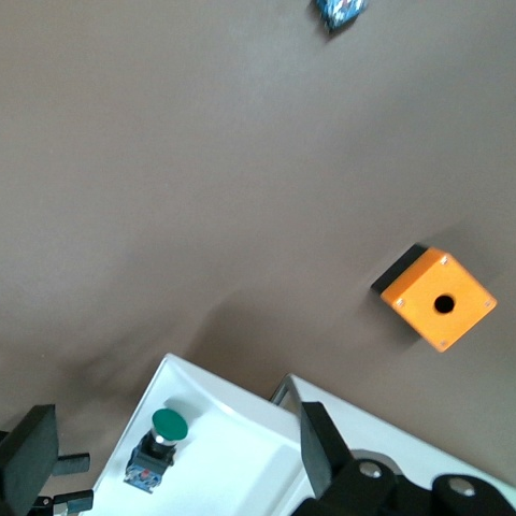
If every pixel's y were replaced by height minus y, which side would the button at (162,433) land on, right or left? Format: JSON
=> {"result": "left"}
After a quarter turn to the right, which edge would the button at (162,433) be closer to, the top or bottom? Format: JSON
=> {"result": "top"}
